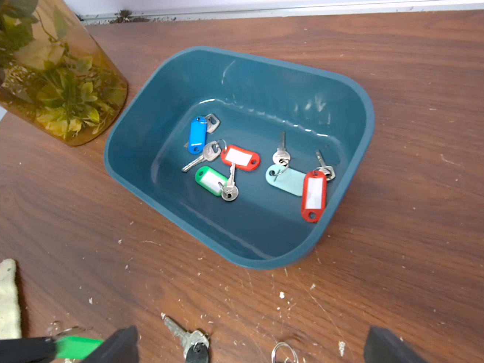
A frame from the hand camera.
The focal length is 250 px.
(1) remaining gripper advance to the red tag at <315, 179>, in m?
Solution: 0.165 metres
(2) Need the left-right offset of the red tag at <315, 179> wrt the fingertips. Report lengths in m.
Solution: right: 0.073 metres
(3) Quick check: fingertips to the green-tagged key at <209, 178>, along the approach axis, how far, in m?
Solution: 0.206 metres
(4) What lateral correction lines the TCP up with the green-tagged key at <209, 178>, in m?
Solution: left: 0.036 metres
